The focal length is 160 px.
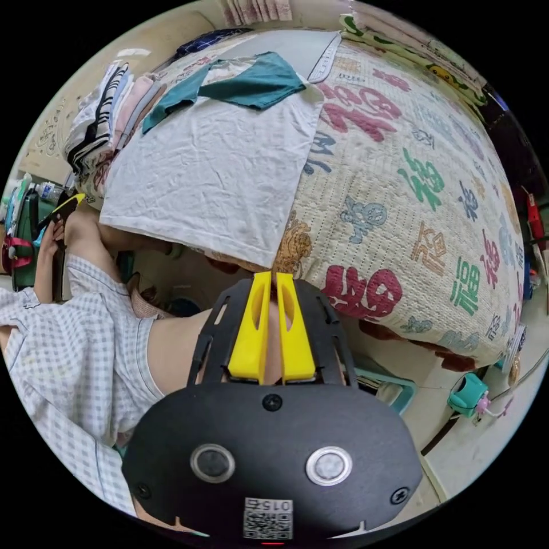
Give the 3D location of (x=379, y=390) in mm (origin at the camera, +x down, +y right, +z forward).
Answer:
(508, 482, 529)

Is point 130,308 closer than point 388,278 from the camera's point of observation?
No

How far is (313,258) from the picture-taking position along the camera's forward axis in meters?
0.258

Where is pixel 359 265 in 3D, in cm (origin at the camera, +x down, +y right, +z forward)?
(-2.2, 14.6, 25.0)

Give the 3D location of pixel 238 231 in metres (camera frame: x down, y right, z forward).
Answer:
(-0.079, -0.058, 0.259)

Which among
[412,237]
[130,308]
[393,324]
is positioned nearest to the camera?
[412,237]

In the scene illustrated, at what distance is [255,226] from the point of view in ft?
0.833

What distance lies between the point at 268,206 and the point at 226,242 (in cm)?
9.1

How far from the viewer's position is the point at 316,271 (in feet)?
0.894

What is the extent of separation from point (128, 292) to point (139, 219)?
482 millimetres

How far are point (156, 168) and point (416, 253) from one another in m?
0.591

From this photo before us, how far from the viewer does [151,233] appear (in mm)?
275

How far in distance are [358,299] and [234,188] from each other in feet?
0.972

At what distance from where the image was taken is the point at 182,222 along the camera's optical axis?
10.52 inches

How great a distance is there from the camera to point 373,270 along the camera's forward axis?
0.246 m

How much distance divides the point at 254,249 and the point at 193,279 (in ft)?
2.654

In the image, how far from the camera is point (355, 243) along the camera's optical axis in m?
0.248

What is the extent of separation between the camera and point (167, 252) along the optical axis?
877 millimetres

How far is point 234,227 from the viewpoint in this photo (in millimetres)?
258

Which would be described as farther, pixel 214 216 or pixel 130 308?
pixel 130 308

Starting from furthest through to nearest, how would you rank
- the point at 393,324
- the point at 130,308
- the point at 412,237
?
the point at 130,308
the point at 393,324
the point at 412,237

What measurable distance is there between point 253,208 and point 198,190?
0.402ft
